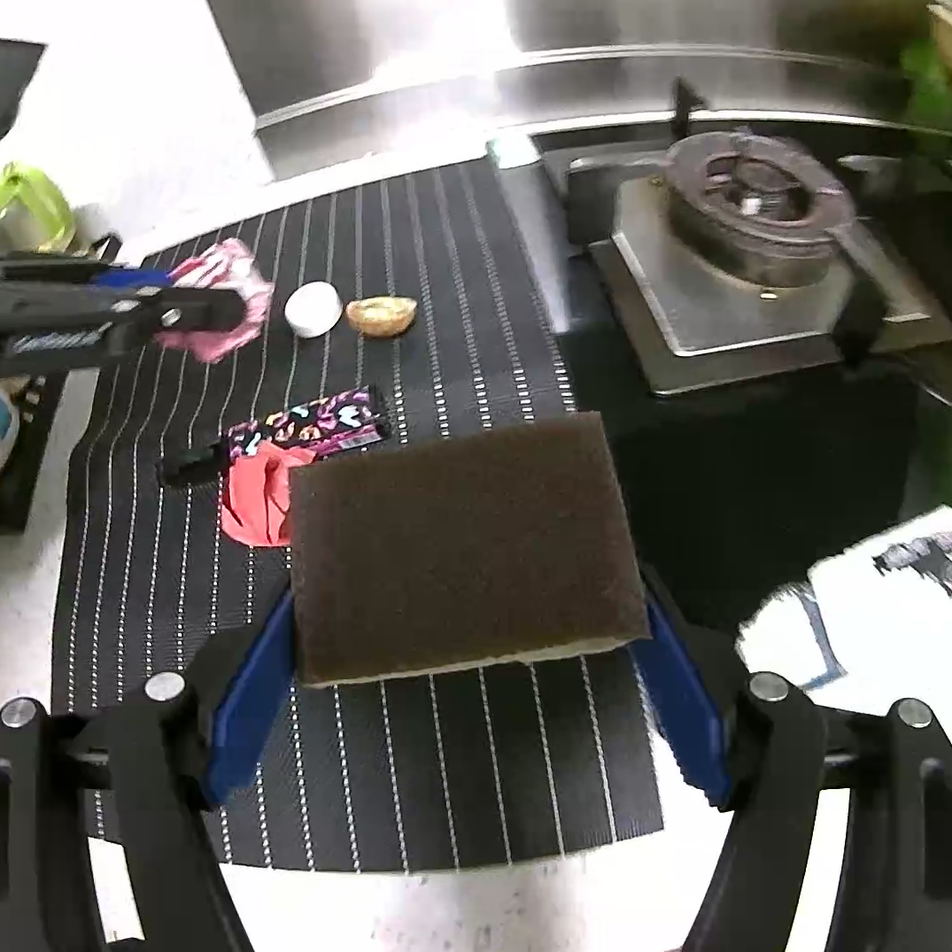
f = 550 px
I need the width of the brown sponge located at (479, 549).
~46 millimetres
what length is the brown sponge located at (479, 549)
~68 millimetres
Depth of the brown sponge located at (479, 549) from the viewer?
~103 millimetres
